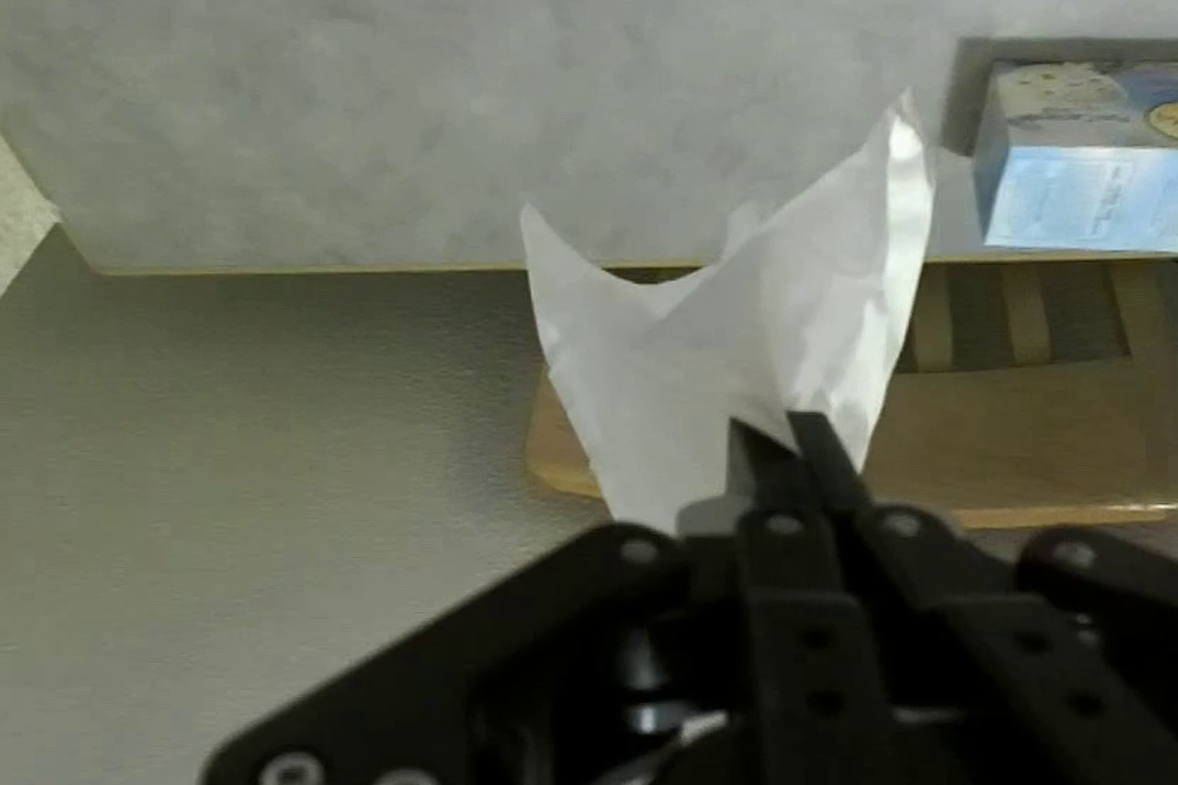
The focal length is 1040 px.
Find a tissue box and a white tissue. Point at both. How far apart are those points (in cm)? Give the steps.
Tissue box: at (1133, 150), depth ≈ 51.4 cm
White tissue: at (743, 342), depth ≈ 17.5 cm
Offset across the image ≈ 25.9 cm
Depth offset = 51.4 − 17.5 = 33.9 cm
Total distance = √(offset across the image² + depth offset²) = √(25.9² + 33.9²) = 42.7 cm
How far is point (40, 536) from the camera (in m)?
0.84
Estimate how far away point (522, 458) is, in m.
0.79
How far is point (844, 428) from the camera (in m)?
0.17
